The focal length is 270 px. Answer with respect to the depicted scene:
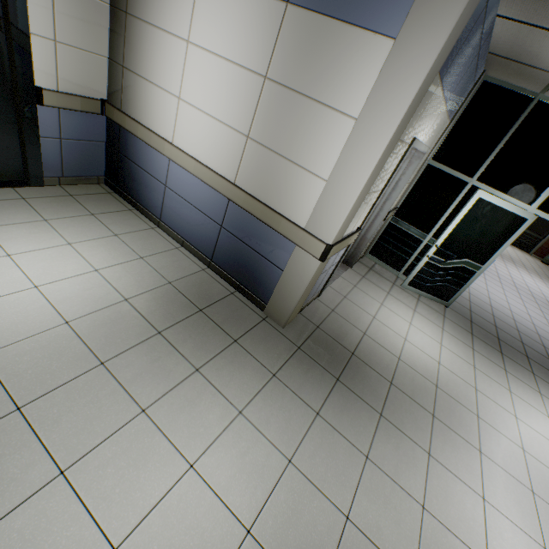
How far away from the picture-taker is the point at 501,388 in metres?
3.77

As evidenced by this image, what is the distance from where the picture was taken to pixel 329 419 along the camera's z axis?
2416 millimetres

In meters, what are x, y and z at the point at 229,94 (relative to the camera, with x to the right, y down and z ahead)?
(-0.43, -1.71, 2.62)

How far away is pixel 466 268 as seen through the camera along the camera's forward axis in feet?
15.7

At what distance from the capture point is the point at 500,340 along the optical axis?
4.96m

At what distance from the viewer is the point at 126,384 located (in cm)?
203

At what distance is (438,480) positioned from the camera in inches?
92.1

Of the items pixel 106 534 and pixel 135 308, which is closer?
pixel 106 534

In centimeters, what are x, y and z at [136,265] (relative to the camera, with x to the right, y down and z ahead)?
(-153, -10, 305)

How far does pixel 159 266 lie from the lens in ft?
10.4

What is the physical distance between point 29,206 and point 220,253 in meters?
2.25

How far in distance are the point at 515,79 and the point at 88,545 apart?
6.18 meters

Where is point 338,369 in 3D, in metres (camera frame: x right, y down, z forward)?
(0.68, 1.01, 2.93)

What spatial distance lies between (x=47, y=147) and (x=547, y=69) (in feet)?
19.3

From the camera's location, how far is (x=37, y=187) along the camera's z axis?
3500 mm

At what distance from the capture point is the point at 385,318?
4.09m

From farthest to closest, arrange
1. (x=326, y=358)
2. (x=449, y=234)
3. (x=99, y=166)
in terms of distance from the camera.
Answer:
(x=449, y=234) → (x=99, y=166) → (x=326, y=358)

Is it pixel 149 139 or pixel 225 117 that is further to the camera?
pixel 149 139

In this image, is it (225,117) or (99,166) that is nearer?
(225,117)

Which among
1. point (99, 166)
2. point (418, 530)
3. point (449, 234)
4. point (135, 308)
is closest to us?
point (418, 530)

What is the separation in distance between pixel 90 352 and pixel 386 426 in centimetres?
265

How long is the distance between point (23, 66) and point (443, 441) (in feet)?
18.5

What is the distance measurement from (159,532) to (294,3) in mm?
3599
